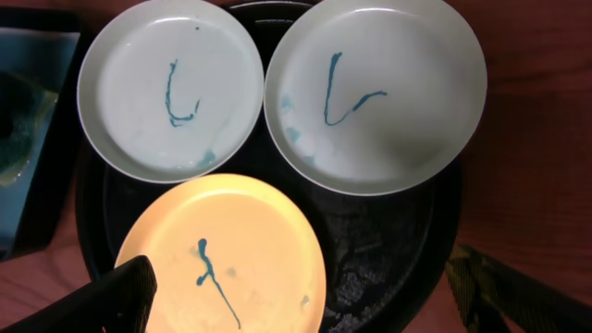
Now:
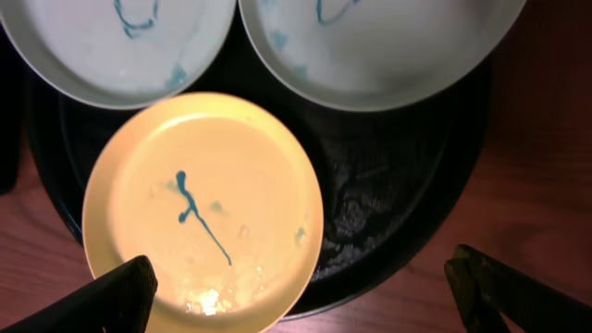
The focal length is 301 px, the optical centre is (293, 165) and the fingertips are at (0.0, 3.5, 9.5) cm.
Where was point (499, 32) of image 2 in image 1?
[467, 134]
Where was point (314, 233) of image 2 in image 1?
[318, 301]
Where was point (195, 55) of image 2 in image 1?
[224, 143]
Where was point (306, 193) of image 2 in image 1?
[311, 263]
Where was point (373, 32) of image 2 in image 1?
[368, 133]
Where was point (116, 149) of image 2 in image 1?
[149, 217]
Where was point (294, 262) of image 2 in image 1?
[298, 328]
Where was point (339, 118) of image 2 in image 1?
[340, 200]
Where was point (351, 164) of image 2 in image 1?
[350, 239]
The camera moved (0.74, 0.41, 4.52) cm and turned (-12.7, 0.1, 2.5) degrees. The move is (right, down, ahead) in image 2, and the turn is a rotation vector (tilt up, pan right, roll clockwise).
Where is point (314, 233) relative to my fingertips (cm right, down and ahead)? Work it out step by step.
In image 1: (318, 301)
Lens distortion: small
Without the rotation = (318, 301) rotated by (12.7, -0.1, -2.5) degrees = (320, 226)
Disparity in y = 226 - 233 = -7 px, too small to triangulate
Depth ≈ 21.6 cm
Right of the camera = (x - centre x) * depth / focal length = (314 - 293) * 21.6 / 301 = 1.5 cm
Down from the camera = (y - centre y) * depth / focal length = (233 - 165) * 21.6 / 301 = 4.9 cm
From the fingertips = (right, down, depth) - fingertips = (1.5, 4.9, 21.6) - (0.0, 3.5, 9.5) = (1.5, 1.4, 12.1) cm
Between the fingers? no
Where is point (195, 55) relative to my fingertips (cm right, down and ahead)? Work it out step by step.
In image 1: (224, 143)
Lens distortion: small
Without the rotation = (224, 143) rotated by (12.7, -0.1, -2.5) degrees = (218, 77)
Disparity in x = 218 - 195 = 23 px
Pixels from centre = 218 - 293 = -75 px
Depth = (focal length * move right - pixels from centre * move ahead) / disparity = (301 * 0.74 - (-75) * 4.52) / 23 = (222.74 - (-339)) / 23 = 561.74 / 23 = 24.4 cm
Right of the camera = (x - centre x) * depth / focal length = (195 - 293) * 24.4 / 301 = -7.9 cm
Down from the camera = (y - centre y) * depth / focal length = (55 - 165) * 24.4 / 301 = -8.9 cm
From the fingertips = (right, down, depth) - fingertips = (-7.9, -8.9, 24.4) - (0.0, 3.5, 9.5) = (-7.9, -12.4, 14.9) cm
Between the fingers? no
